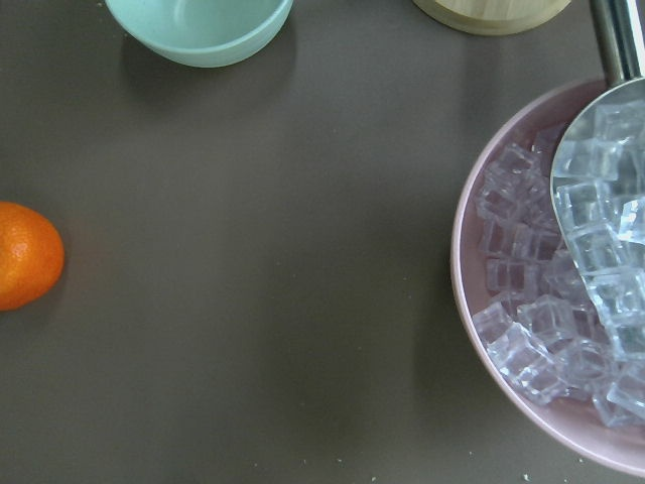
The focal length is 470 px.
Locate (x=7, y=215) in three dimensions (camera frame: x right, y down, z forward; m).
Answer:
(-0.202, -0.016, 0.297)

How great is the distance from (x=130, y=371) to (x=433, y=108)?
290 mm

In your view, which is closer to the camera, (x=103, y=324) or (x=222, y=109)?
(x=103, y=324)

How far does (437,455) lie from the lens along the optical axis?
1.019 feet

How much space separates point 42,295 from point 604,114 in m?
0.375

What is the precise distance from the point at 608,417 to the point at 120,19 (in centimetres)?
38.4

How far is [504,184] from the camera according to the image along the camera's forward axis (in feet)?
0.898

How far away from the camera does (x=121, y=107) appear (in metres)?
0.358

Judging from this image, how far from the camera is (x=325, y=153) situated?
1.135 ft

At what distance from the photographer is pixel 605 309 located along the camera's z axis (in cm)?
23.8

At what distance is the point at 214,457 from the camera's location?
315 mm

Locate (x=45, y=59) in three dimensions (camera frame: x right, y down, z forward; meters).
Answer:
(-0.220, -0.143, 0.367)

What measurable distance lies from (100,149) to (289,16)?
17.9 centimetres

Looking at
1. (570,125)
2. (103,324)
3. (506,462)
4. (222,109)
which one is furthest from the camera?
(222,109)

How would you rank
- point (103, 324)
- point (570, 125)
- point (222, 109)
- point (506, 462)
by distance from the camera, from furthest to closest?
1. point (222, 109)
2. point (103, 324)
3. point (506, 462)
4. point (570, 125)

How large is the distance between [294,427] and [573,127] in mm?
249

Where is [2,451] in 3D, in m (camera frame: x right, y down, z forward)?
(-0.223, 0.146, 0.320)

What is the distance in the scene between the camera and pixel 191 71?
36.1 centimetres

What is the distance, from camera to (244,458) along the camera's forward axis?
0.315 m

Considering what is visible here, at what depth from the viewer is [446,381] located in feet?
1.042

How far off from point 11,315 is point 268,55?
0.269 m

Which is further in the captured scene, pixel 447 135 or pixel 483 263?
pixel 447 135

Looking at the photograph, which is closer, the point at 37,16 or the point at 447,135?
the point at 447,135
